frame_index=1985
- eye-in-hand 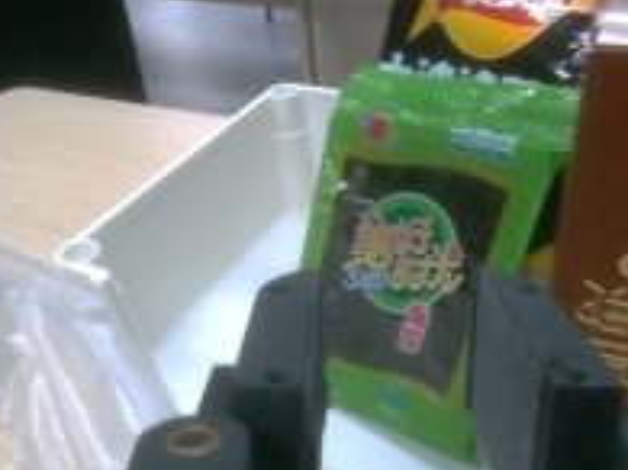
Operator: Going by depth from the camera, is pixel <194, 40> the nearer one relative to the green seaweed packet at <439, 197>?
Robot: No
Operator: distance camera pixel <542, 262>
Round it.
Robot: 26 centimetres
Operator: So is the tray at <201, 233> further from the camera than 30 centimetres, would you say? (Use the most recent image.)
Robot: Yes
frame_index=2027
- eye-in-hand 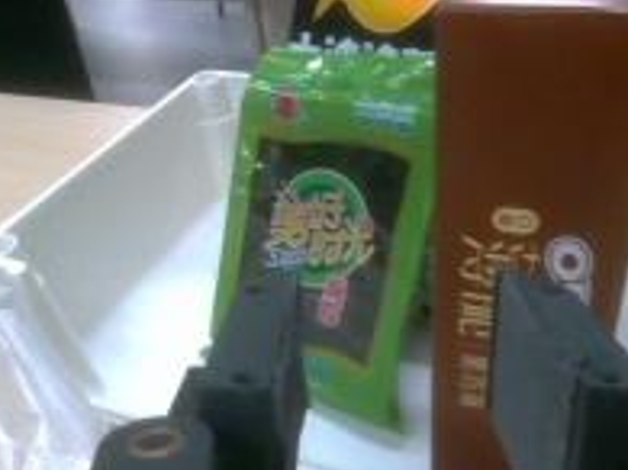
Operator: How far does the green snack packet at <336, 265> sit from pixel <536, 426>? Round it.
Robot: 22 centimetres
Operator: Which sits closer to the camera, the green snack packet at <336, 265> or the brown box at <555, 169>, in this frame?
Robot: The brown box
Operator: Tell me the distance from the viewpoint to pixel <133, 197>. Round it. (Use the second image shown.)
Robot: 39 centimetres
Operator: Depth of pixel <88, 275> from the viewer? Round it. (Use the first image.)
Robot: 29 centimetres
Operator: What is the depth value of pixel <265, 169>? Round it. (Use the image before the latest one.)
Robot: 42 centimetres
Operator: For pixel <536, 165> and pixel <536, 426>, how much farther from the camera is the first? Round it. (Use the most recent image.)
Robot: 9 centimetres
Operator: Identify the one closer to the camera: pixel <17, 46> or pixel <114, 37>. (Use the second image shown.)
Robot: Pixel <17, 46>
